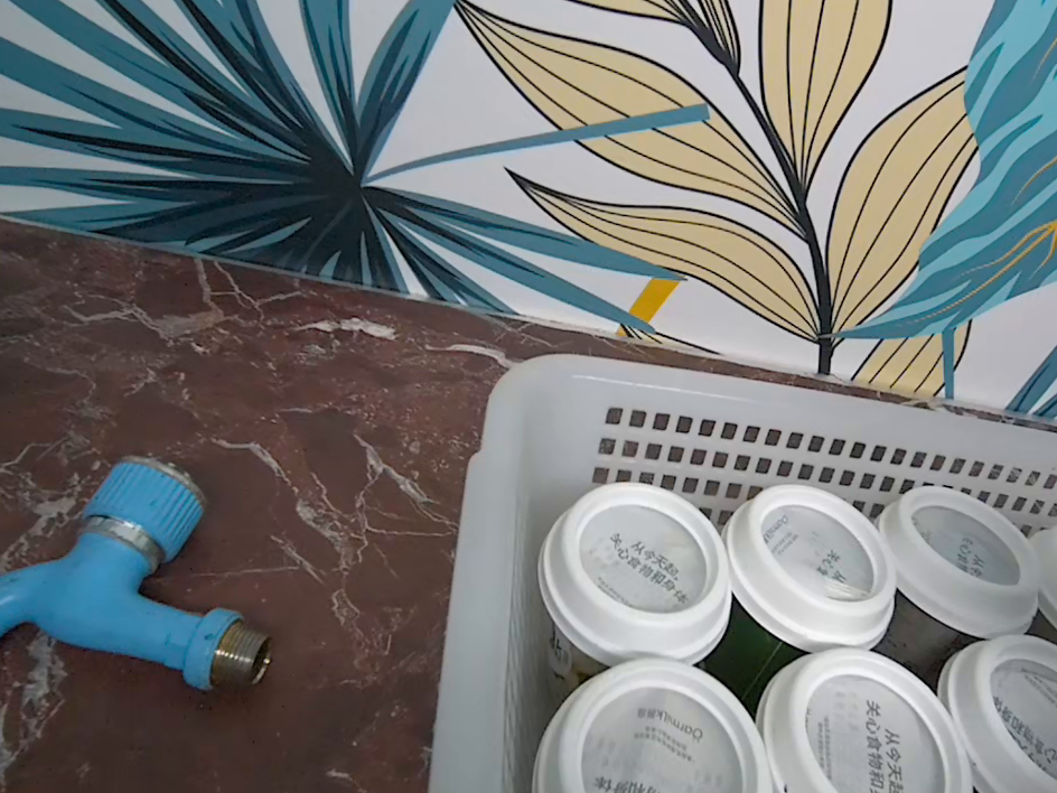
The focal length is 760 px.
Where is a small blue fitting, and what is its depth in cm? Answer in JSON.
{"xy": [81, 597], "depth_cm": 27.6}
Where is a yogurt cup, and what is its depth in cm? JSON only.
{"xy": [647, 771], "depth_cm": 22.8}
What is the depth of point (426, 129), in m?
0.461
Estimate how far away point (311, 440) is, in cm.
38.8
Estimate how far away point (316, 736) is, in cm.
28.6
